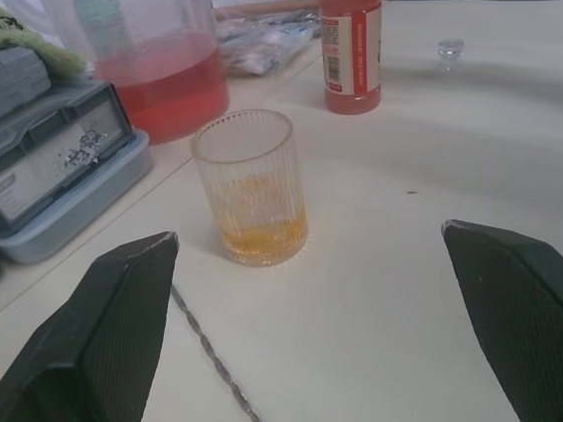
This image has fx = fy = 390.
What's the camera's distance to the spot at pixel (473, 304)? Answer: Around 0.088m
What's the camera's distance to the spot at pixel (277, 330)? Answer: Around 0.242m
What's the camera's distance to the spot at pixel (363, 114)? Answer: Around 0.424m
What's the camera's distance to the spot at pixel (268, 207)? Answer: Around 0.255m
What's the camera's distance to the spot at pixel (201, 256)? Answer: Around 0.304m
